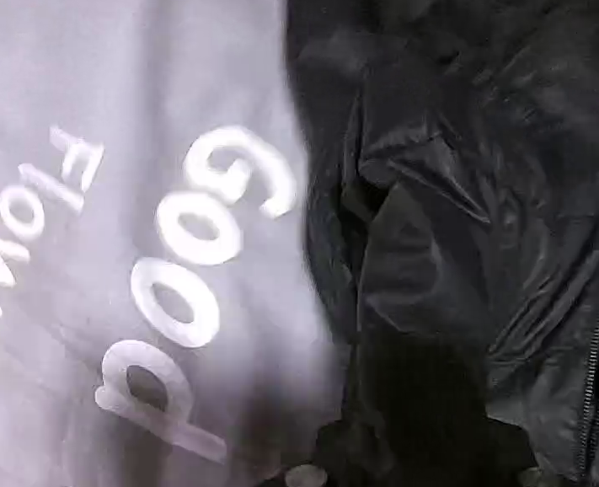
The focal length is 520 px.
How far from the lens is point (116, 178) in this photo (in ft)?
0.51

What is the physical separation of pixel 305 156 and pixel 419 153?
44 mm

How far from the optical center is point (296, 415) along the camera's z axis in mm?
136

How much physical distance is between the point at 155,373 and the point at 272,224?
0.06m

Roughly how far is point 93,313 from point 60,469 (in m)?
0.04

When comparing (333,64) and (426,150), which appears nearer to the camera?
(426,150)

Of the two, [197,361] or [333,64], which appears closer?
[197,361]

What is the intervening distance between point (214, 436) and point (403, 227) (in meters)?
0.07

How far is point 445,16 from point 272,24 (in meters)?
0.07

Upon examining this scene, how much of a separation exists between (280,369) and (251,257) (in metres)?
0.04

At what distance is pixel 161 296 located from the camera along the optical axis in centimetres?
14.3

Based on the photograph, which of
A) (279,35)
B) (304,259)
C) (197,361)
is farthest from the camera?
(279,35)

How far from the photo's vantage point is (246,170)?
0.553ft

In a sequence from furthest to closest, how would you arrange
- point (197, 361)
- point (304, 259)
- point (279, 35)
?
1. point (279, 35)
2. point (304, 259)
3. point (197, 361)

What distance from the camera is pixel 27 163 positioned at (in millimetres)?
150

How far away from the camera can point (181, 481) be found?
0.12 m

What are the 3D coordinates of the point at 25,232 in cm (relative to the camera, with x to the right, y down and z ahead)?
(-8.3, -0.3, 14.0)

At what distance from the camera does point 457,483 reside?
0.270ft

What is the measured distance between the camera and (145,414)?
0.415 feet

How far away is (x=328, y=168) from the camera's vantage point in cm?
16.1

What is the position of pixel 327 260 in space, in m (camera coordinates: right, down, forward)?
(0.008, 0.005, 0.153)

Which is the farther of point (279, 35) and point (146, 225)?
point (279, 35)

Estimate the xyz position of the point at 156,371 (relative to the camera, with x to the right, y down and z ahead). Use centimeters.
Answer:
(-3.9, 3.3, 13.2)
